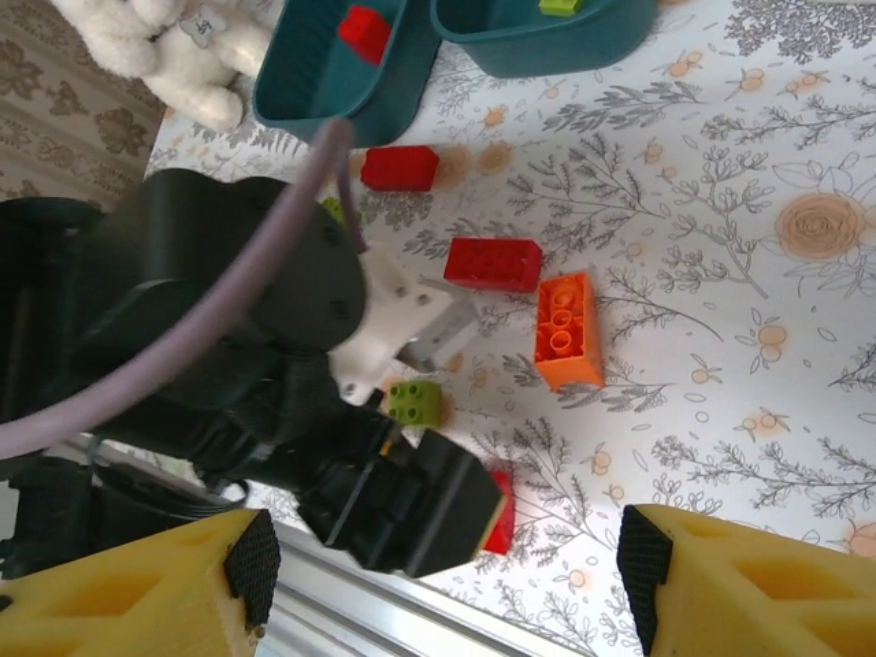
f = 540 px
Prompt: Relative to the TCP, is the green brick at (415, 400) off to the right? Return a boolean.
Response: False

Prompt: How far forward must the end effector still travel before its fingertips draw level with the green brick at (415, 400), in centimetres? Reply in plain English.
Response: 24.8 cm ahead.

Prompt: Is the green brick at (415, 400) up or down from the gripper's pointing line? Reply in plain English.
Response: Move down.

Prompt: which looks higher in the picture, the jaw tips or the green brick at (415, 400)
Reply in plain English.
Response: In the picture, the green brick at (415, 400) appears higher than the jaw tips.

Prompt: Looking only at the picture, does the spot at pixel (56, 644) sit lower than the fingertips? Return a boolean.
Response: True.

